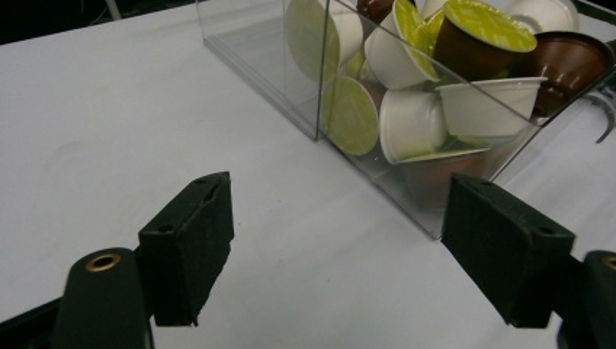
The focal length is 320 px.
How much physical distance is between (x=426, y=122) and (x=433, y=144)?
0.02m

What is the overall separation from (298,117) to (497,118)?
0.19 meters

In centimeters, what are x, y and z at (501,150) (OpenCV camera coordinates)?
(12.0, -1.5, 19.4)

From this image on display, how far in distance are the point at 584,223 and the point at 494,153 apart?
0.17 metres

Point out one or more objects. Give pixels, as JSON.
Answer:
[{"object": "box wall", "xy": [262, 55]}, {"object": "capsules", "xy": [414, 124]}]

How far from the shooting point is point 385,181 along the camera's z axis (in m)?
0.28

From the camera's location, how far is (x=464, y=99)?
0.19 metres

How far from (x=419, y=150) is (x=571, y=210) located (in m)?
0.18

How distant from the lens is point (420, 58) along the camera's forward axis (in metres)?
0.20

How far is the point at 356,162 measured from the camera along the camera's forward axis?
29.7 cm

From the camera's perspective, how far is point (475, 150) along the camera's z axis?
0.670 ft

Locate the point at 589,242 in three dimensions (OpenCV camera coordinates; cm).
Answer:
(24.5, 5.9, 27.3)

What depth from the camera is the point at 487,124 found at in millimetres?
191

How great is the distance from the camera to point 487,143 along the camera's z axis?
19.7 centimetres

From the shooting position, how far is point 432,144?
224mm
